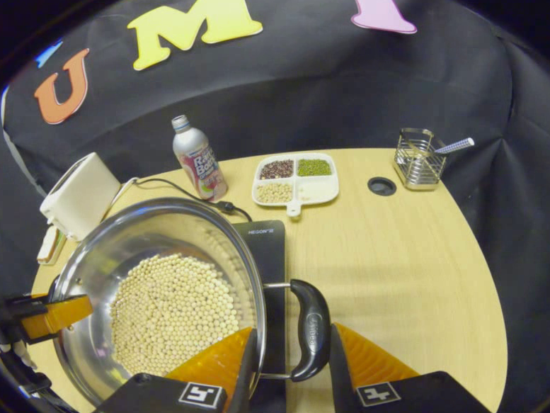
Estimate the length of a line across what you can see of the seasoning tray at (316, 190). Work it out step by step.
Real size ≈ 16.0 cm
Opposite edges: (252, 187), (337, 182)
Size in pixels = √((337 - 252)² + (187 - 182)²) = 85 px
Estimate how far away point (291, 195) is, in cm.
39.0
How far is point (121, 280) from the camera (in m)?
0.234
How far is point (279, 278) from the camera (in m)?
0.260
